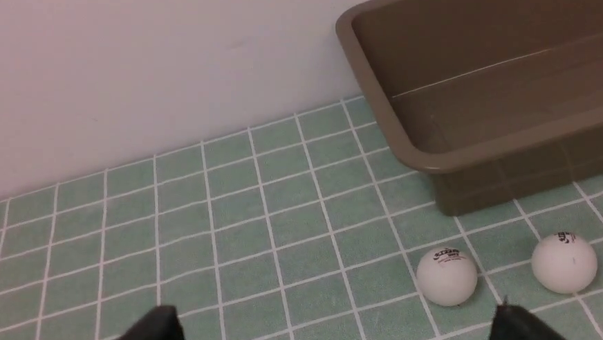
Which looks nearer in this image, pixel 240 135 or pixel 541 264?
pixel 541 264

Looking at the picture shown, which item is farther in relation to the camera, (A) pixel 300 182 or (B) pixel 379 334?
(A) pixel 300 182

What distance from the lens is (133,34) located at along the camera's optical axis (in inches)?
21.46

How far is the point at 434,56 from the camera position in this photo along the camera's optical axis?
587mm

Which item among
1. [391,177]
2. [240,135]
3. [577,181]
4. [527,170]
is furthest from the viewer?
[240,135]

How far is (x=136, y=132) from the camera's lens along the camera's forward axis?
610 mm

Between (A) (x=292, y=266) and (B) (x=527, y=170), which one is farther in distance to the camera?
(A) (x=292, y=266)

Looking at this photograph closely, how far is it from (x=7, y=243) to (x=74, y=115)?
0.129 m

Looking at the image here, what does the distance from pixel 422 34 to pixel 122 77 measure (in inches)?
10.79

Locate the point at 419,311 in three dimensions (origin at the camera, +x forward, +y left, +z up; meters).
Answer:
(0.428, -0.082, -0.099)

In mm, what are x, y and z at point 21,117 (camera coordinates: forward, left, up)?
(576, 252, 47)

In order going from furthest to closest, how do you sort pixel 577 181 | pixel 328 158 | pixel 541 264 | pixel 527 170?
1. pixel 328 158
2. pixel 577 181
3. pixel 527 170
4. pixel 541 264

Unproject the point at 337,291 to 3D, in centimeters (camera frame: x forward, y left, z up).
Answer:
(45.5, -2.6, -9.0)

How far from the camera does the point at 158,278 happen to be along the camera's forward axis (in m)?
0.503

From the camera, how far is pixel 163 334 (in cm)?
10.2

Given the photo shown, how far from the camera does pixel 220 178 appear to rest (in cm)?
57.5

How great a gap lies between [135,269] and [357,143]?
0.222 m

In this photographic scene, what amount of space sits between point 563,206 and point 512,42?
0.638 ft

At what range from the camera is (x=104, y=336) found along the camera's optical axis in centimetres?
47.2

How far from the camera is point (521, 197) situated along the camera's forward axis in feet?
1.576

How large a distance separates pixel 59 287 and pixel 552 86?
1.517ft

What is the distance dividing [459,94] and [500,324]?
499 mm

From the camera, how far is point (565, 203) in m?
0.468
